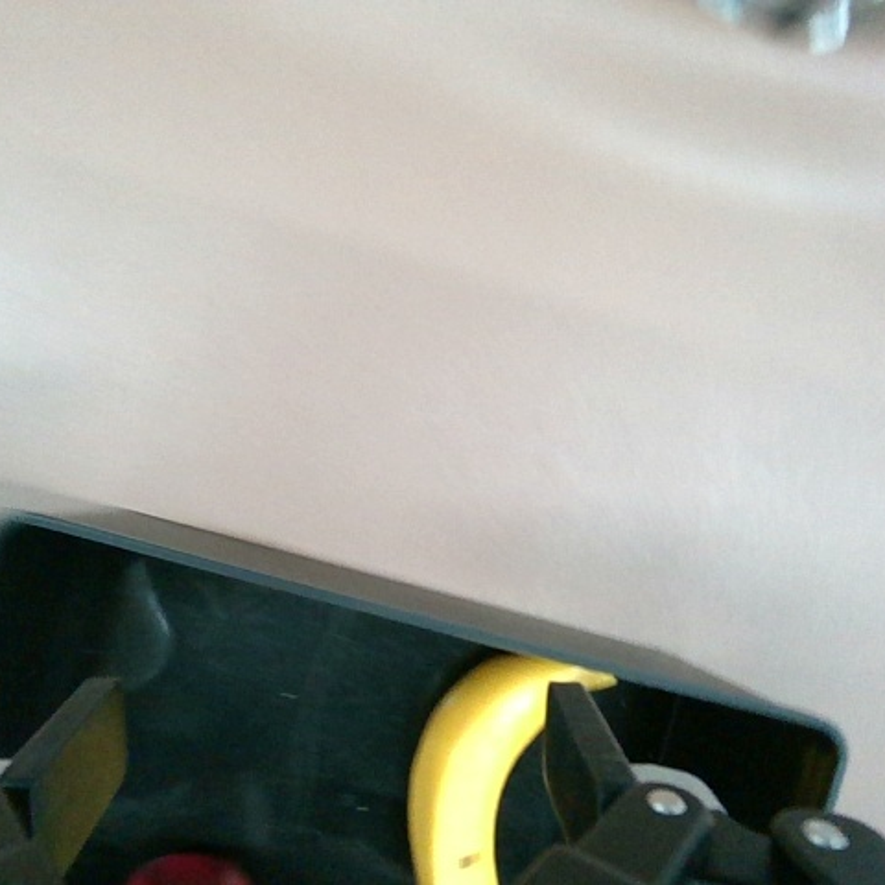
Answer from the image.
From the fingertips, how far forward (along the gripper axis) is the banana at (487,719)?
The gripper's remaining advance to be level with the banana at (487,719) is 0.138 metres.

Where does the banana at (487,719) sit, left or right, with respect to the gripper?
The banana at (487,719) is positioned to the gripper's right.

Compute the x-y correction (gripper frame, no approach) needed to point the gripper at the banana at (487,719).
The sideways and vertical offset from the gripper's axis to the banana at (487,719) is 0.056 metres right and 0.067 metres down.

